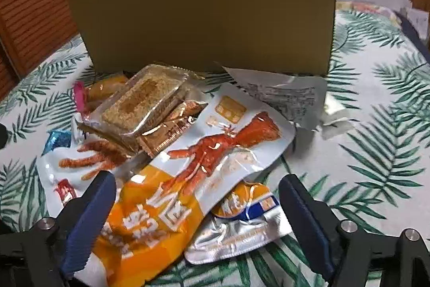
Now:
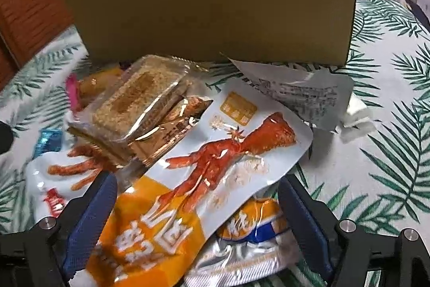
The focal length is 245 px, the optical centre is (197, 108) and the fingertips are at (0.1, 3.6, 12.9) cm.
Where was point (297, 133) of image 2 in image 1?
[281, 129]
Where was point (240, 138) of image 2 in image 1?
[232, 134]
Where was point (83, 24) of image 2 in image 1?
[89, 36]
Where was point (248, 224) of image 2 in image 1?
[239, 203]
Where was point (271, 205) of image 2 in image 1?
[260, 189]
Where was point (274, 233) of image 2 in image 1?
[263, 211]
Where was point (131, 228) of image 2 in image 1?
[137, 210]
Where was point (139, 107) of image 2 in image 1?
[145, 108]
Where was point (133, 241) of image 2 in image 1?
[140, 220]
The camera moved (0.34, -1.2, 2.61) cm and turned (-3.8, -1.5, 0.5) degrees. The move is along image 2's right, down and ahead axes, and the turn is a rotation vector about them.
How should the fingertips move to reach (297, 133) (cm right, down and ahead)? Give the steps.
Match in image 1: (281, 129)
Lens distortion: small
With the camera's turn undone = (281, 129) rotated by (3.8, 1.5, -0.5) degrees = (288, 112)
Parallax in y = 112 − 133 = -21 px
Pixels from centre = 112 − 108 = 4 px
Depth = (focal length × move down − pixels from centre × move ahead) / parallax = (245 × (-1.2) − 4 × 2.61) / (-21) = (-294 − 10.44) / (-21) = -304.44 / (-21) = 14.5 cm
Right of the camera ≈ 6.3 cm
Down from the camera ≈ 1.6 cm
Offset = (right, down, depth) − fingertips = (6.3, 1.6, 14.5) − (0.1, 3.6, 12.9) = (6.2, -2.0, 1.6) cm
Between the fingers? no
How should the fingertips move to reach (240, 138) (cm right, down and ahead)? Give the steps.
Match in image 1: (232, 134)
Lens distortion: small
With the camera's turn undone = (232, 134) rotated by (3.8, 1.5, -0.5) degrees = (239, 117)
Parallax in y = 117 − 138 = -21 px
Pixels from centre = 117 − 108 = 9 px
Depth = (focal length × move down − pixels from centre × move ahead) / parallax = (245 × (-1.2) − 9 × 2.61) / (-21) = (-294 − 23.49) / (-21) = -317.49 / (-21) = 15.1 cm
Right of the camera = (x − centre x) × depth / focal length = (240 − 197) × 15.1 / 245 = 2.7 cm
Down from the camera = (y − centre y) × depth / focal length = (138 − 108) × 15.1 / 245 = 1.8 cm
Offset = (right, down, depth) − fingertips = (2.7, 1.8, 15.1) − (0.1, 3.6, 12.9) = (2.6, -1.8, 2.2) cm
Between the fingers? no
